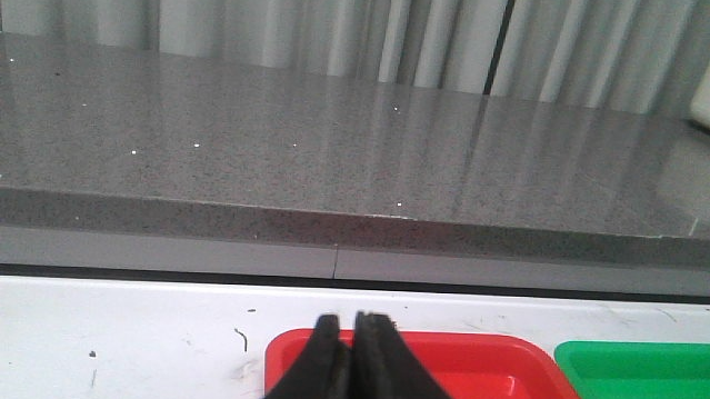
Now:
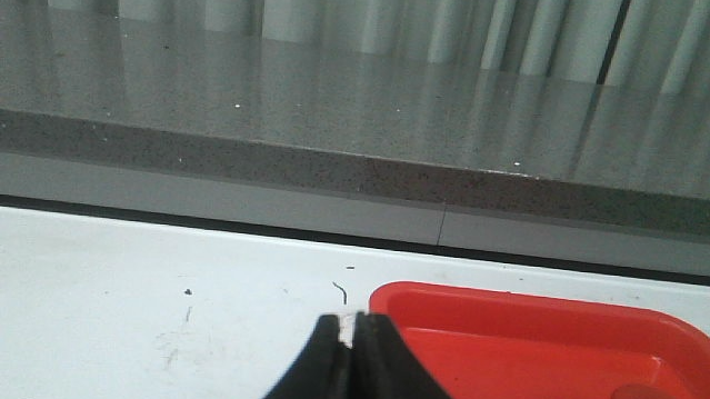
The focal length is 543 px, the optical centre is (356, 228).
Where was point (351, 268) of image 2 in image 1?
[252, 311]
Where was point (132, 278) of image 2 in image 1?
[35, 344]
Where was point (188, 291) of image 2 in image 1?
[92, 353]
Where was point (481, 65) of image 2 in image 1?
[378, 77]
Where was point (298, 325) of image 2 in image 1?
[201, 378]
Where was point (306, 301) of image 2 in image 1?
[208, 352]
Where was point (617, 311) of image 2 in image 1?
[480, 340]
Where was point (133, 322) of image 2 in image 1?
[39, 394]
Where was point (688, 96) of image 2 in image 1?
[563, 103]
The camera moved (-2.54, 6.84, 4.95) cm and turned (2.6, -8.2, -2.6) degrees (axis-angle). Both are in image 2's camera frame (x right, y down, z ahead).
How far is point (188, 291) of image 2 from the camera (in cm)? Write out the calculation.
In image 1: (92, 353)
Lens distortion: small
Corrected for the turn = (92, 353) rotated by (-2.6, 8.2, 2.6) degrees = (175, 361)
Shift in y = 361 - 291 = 70 px
Pixels from centre = 361 - 228 = 133 px
Depth = (focal length * move down - pixels from centre * move ahead) / shift = (543 * 6.84 - 133 * 4.95) / 70 = (3714.12 - 658.35) / 70 = 3055.77 / 70 = 43.7 cm
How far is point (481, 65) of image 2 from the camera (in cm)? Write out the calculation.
In image 1: (378, 77)
Lens distortion: small
Corrected for the turn = (378, 77) rotated by (-2.6, 8.2, 2.6) degrees = (462, 104)
Shift in y = 104 - 65 = 39 px
Pixels from centre = 104 - 228 = -124 px
Depth = (focal length * move down - pixels from centre * move ahead) / shift = (543 * 6.84 - (-124) * 4.95) / 39 = (3714.12 - (-613.8)) / 39 = 4327.92 / 39 = 111.0 cm
